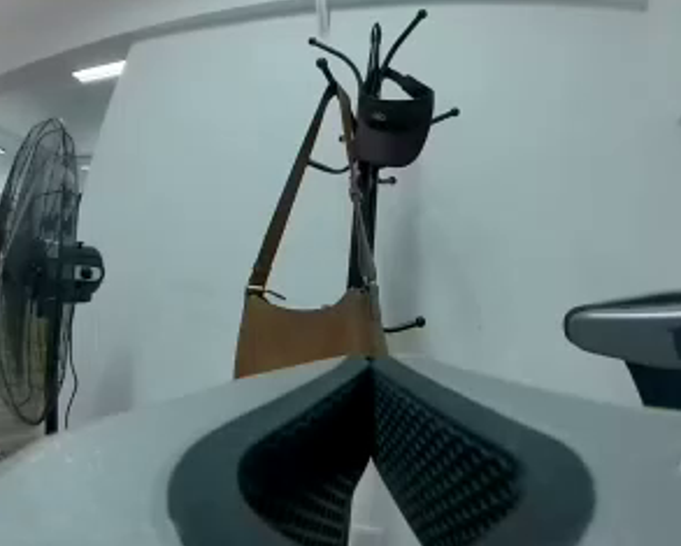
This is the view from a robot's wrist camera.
Distance (the surface at (612,8), the surface at (221,36)) = 1.603 meters
range to the surface at (612,8) = 0.830 meters
farther from camera (the surface at (547,56) vs the surface at (221,36)) = the surface at (221,36)
